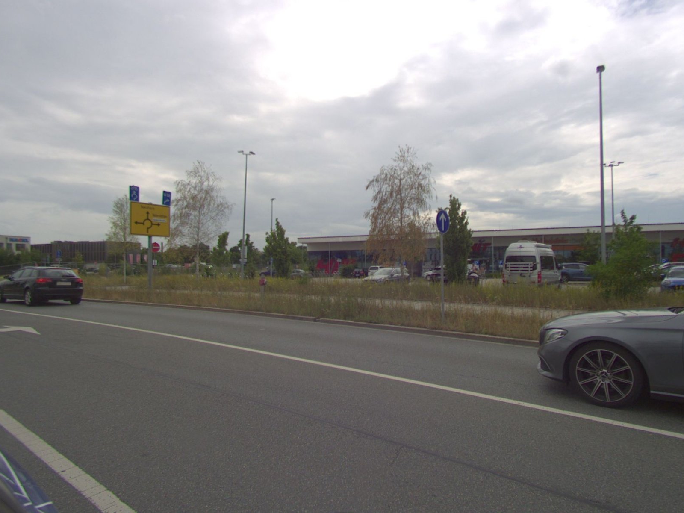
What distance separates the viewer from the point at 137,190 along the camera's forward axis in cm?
1835

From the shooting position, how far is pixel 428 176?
19.8m

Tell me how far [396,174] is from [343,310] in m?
7.58

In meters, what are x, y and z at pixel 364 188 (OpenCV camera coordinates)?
(1.04, -3.02, 19.38)

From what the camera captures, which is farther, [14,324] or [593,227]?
[593,227]

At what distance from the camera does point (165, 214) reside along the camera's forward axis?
63.6ft

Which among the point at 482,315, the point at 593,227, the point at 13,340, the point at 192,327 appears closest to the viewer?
the point at 13,340

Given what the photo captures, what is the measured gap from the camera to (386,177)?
18650 mm

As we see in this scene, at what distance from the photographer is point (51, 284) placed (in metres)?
15.0

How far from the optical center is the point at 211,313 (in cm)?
1343

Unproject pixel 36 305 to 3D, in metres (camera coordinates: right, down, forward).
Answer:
(-10.68, 1.67, 15.10)

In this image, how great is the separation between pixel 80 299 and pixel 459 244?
17.9m

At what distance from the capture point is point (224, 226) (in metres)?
28.6

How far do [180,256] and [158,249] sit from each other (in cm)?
211

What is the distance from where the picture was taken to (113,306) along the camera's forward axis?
641 inches

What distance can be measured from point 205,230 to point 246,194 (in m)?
6.41

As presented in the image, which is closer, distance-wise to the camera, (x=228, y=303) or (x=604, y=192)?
(x=228, y=303)

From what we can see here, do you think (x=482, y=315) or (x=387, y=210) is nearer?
(x=482, y=315)

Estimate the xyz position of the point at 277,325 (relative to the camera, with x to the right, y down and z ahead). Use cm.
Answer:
(-163, 169, 1078)

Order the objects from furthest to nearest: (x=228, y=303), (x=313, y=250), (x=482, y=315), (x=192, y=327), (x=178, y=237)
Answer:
1. (x=313, y=250)
2. (x=178, y=237)
3. (x=228, y=303)
4. (x=482, y=315)
5. (x=192, y=327)

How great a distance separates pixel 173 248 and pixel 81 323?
59.2 feet

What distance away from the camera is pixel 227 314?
43.7 feet

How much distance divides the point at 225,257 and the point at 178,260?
2060 cm
